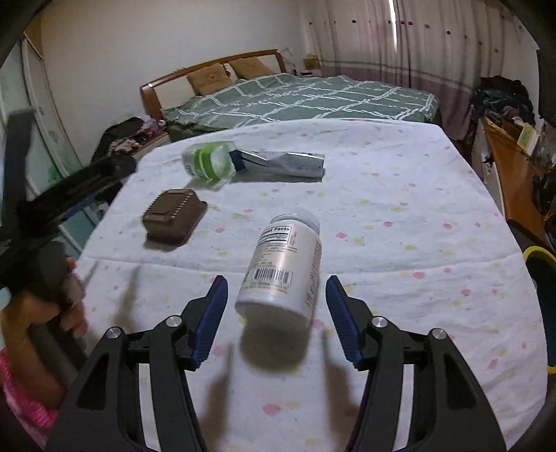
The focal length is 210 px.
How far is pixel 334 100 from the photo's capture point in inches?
46.08

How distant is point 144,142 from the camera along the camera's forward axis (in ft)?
5.015

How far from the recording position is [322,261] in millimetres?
171

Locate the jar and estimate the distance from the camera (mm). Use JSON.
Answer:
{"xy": [209, 165], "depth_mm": 269}

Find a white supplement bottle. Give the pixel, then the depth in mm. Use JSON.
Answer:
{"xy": [285, 268], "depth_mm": 119}

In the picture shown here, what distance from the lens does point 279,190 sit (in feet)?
0.818

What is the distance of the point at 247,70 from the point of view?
1.977 metres

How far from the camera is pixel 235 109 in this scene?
1.334 meters

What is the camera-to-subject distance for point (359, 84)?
1541mm

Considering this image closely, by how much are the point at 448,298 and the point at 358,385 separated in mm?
97

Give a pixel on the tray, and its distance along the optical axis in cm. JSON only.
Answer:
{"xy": [176, 214], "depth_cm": 20.5}

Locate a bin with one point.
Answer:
(540, 257)

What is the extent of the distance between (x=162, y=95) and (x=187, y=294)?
7.419 ft

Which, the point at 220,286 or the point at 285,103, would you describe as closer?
the point at 220,286

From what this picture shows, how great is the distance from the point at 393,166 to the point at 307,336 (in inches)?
9.44

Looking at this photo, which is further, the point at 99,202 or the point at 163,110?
the point at 163,110

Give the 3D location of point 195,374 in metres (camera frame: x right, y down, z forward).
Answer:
(-0.057, 0.105, 0.117)

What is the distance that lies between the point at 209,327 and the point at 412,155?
331 mm

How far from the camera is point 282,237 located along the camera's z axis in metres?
0.137

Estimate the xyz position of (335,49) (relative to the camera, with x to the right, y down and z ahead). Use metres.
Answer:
(0.861, -2.580, 2.205)

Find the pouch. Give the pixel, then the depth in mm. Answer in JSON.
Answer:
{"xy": [285, 163], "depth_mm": 258}
